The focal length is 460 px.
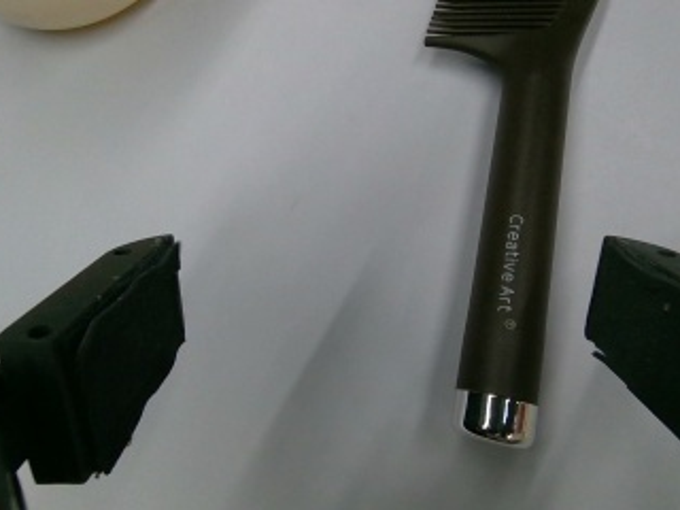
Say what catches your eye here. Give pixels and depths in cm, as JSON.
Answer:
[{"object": "handle", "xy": [519, 264], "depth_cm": 11.2}]

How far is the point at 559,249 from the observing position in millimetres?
130

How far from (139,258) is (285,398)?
0.217 ft

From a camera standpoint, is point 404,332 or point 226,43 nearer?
point 404,332

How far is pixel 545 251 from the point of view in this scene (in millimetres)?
114

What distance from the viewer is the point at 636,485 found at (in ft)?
0.367

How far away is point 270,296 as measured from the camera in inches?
5.57

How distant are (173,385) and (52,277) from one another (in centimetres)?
5.9

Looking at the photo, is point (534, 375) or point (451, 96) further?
point (451, 96)

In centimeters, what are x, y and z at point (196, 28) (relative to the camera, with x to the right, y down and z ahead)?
(-5.4, -8.5, 17.4)

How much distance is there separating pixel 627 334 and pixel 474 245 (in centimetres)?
5.7

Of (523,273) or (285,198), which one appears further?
(285,198)

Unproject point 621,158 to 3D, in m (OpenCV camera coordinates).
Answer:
(0.083, -0.029, 0.133)

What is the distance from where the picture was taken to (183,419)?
13.6cm

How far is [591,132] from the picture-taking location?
13.7cm

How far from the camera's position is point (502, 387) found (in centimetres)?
10.6

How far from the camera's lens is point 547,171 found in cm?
12.1

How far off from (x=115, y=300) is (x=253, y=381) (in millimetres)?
70
